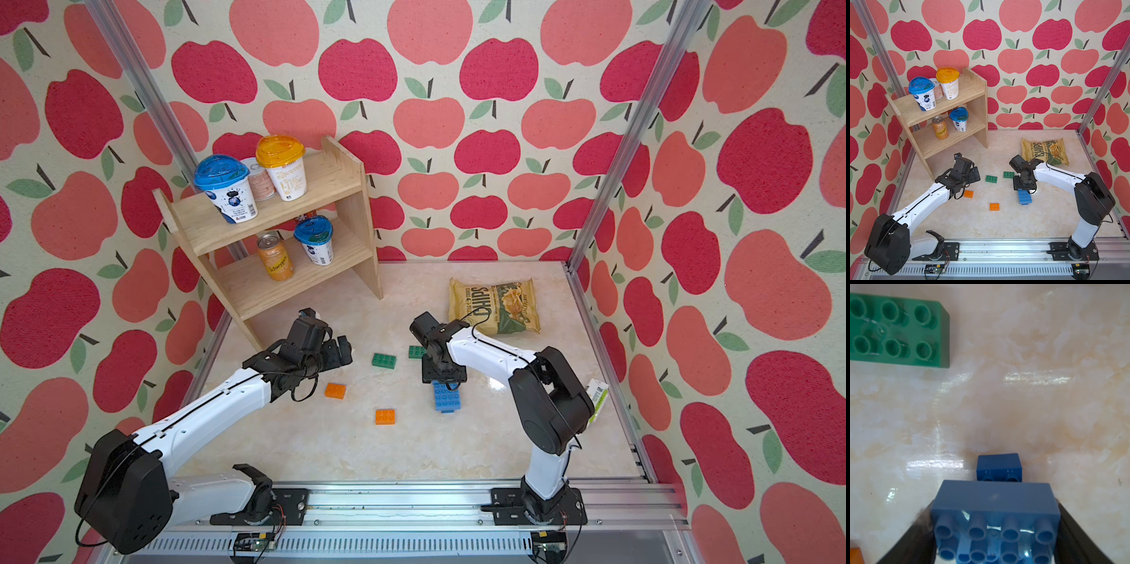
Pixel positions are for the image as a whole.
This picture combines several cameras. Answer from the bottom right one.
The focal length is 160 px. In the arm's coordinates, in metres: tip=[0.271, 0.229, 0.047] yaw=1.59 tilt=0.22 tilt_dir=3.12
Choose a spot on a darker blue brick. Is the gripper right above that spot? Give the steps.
Darker blue brick: pixel (998, 466)
Spot straight below the gripper: (992, 510)
Error right in the image ≈ 0.004 m
Error up in the image ≈ 0.018 m
Image right, in the arm's axes = (cos(yaw), sin(yaw)) = (cos(1.59), sin(1.59)) = (-0.019, 1.000)
Image up, in the arm's axes = (-sin(yaw), cos(yaw)) = (-1.000, -0.019)
Move = error right × image right + error up × image up = 0.004 × (-0.019, 1.000) + 0.018 × (-1.000, -0.019) = (-0.018, 0.004) m
Goal = tip + move = (0.271, 0.229) + (-0.018, 0.004) = (0.253, 0.233) m
Distance to move = √((-0.018)² + 0.004²) = 0.018 m
Lined up (within 0.02 m)? 0.018 < 0.02, so yes
